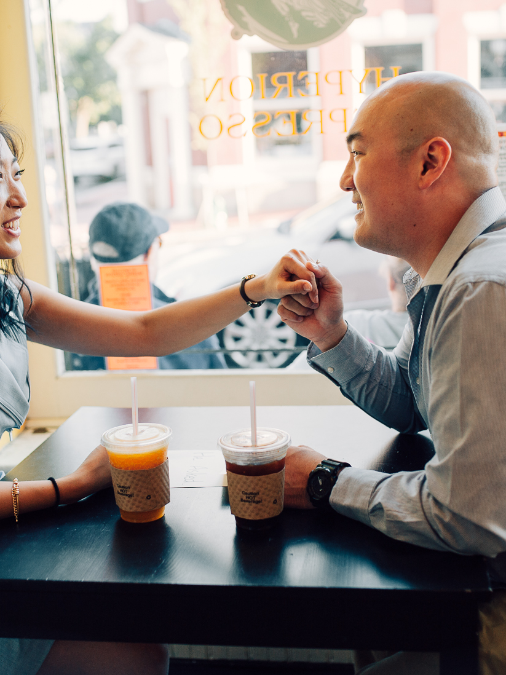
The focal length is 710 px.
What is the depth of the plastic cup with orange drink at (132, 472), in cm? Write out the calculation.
Endpoints: (140, 422), (139, 522)
True span ≈ 16.6 cm
Span in the image = √((140 - 139)² + (522 - 422)²) = 100 px
Depth = focal length × true span / span in the image = 710 × 16.6 / 100 = 117.9 cm
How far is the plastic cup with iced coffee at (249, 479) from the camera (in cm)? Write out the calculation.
Endpoints: (258, 427), (258, 530)
True span ≈ 16.7 cm
Span in the image = 530 - 427 = 103 px
Depth = focal length × true span / span in the image = 710 × 16.7 / 103 = 115.1 cm
